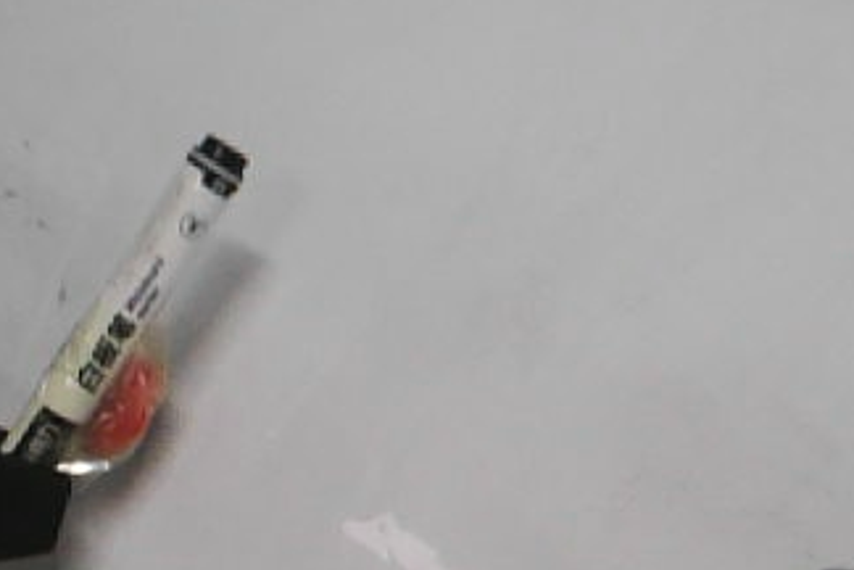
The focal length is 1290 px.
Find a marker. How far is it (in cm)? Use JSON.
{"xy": [101, 344], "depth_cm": 32.5}
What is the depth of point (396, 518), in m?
0.311
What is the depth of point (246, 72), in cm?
39.2
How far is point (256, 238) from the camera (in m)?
0.366
